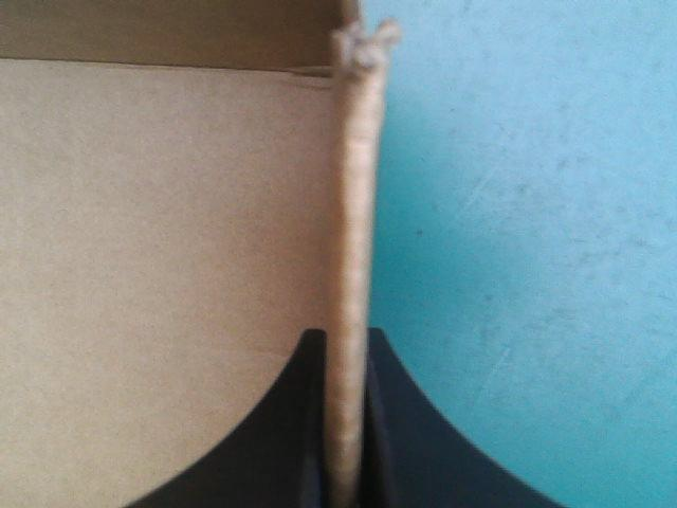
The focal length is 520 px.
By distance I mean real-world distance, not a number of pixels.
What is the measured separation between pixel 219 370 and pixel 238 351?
0.40 inches

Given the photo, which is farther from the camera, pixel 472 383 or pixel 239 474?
pixel 472 383

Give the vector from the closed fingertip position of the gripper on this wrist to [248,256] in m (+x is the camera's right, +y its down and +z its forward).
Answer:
(-0.030, -0.023, 0.048)

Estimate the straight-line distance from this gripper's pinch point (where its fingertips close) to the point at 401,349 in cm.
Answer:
5.7

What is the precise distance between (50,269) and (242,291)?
0.068 meters

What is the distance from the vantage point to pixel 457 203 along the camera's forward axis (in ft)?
0.540

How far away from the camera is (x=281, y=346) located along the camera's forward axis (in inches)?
6.88

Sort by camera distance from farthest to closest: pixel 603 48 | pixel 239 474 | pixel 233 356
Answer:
pixel 233 356
pixel 603 48
pixel 239 474

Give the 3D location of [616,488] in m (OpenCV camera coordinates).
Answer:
(0.093, 0.086, 0.175)

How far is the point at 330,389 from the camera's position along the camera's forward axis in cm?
9.3

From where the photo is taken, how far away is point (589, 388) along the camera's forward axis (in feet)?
0.558

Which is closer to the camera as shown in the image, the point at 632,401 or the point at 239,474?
the point at 239,474

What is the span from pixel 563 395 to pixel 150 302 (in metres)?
0.140

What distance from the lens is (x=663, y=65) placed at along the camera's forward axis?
15.1cm

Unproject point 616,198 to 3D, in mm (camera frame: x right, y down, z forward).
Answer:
(84, -9, 159)

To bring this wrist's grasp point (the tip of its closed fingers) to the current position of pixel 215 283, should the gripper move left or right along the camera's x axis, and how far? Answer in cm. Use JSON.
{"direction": "left", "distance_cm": 4.2}

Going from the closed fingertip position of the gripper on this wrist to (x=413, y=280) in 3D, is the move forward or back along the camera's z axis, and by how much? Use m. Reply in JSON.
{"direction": "forward", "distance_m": 0.048}

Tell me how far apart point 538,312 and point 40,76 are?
0.575ft

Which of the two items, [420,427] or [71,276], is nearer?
[420,427]

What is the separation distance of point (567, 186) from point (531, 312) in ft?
0.135

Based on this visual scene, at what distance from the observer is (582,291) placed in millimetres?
165

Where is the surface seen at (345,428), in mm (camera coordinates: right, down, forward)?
(1, 34, 90)

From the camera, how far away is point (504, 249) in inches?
6.51

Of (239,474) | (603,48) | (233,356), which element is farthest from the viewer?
(233,356)

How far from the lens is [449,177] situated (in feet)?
0.536

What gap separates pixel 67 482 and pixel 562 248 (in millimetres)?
195

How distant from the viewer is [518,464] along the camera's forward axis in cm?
17.7
